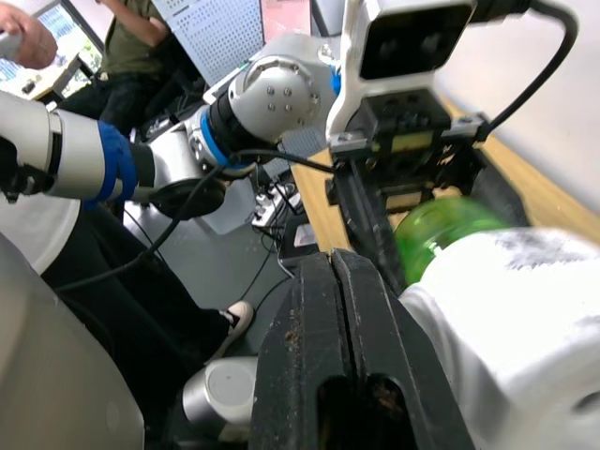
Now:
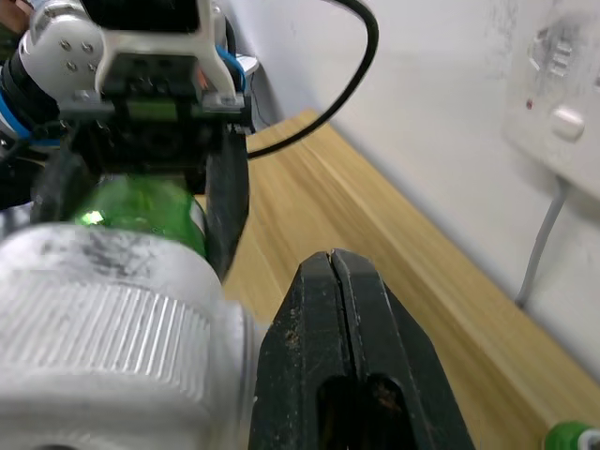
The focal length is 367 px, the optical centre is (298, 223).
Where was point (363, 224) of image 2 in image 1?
hidden
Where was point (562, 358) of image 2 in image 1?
out of view
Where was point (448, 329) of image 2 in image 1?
out of view
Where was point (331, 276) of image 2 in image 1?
on the gripper
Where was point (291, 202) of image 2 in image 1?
hidden
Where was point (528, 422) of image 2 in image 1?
out of view
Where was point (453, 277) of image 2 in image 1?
out of view
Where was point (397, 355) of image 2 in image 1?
on the gripper
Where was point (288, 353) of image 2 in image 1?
on the gripper
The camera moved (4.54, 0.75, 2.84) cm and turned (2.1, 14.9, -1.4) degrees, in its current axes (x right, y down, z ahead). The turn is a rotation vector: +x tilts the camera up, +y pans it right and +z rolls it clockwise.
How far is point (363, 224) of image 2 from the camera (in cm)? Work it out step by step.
Match in image 1: hidden, so can't triangulate
Estimated depth ≈ 48.3 cm
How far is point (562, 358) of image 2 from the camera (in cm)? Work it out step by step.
Match in image 1: out of view, so can't triangulate
Estimated depth ≈ 32.3 cm
